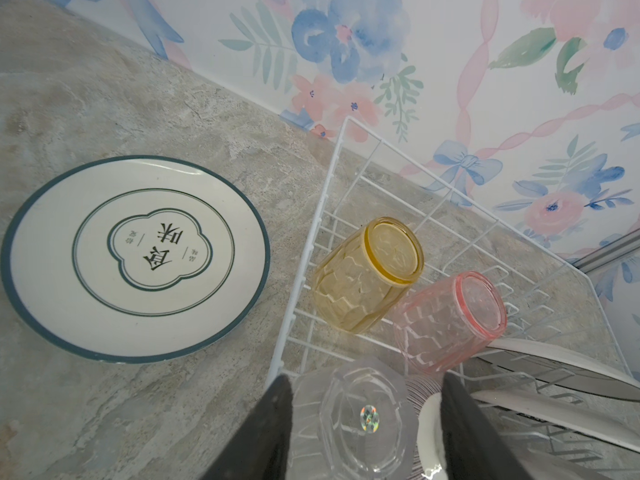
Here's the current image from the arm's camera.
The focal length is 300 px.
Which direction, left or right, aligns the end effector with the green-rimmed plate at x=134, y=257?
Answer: left
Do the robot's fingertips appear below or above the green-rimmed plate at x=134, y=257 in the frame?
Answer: below
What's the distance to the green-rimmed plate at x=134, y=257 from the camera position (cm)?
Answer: 25.1 centimetres
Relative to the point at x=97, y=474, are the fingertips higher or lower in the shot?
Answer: higher
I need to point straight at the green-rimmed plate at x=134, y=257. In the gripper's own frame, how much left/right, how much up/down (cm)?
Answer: left: 18.8 centimetres, down: 5.3 centimetres
